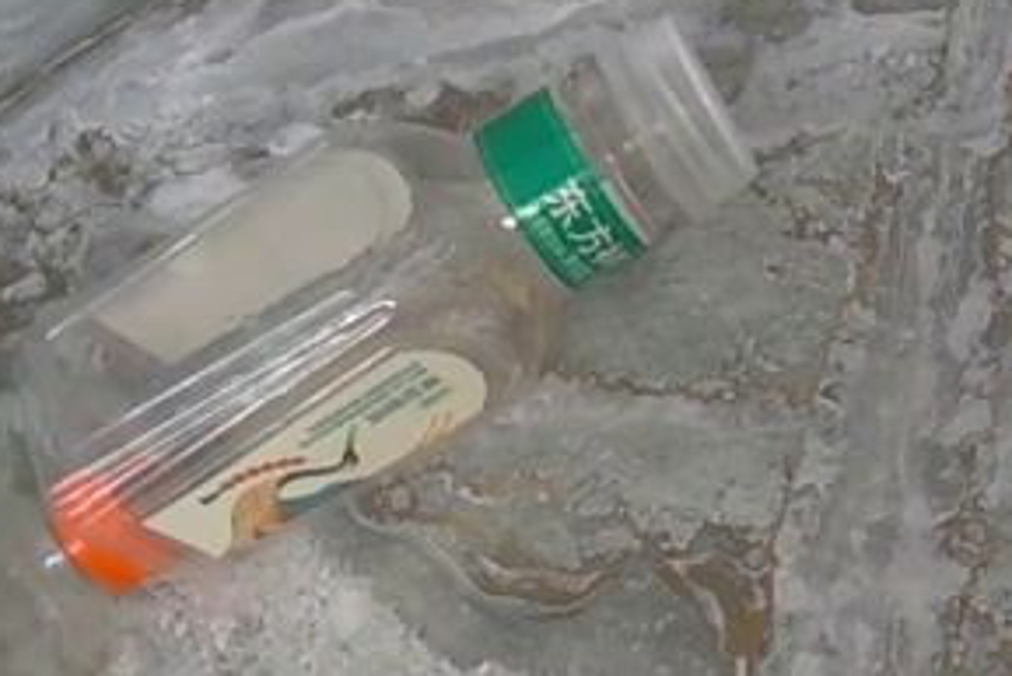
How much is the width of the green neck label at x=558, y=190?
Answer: ~0.7 inches
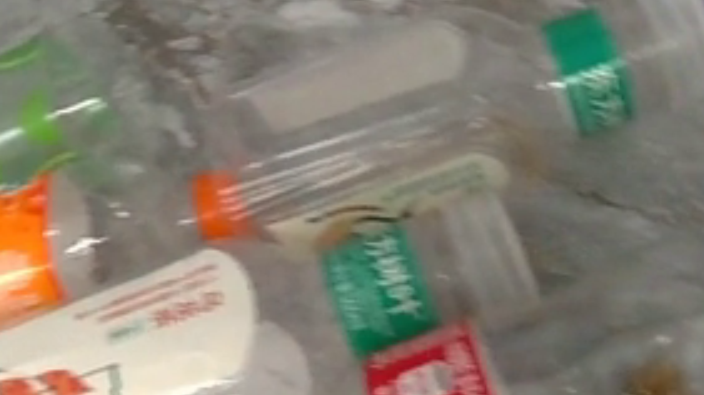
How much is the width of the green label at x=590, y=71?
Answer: ~0.8 inches
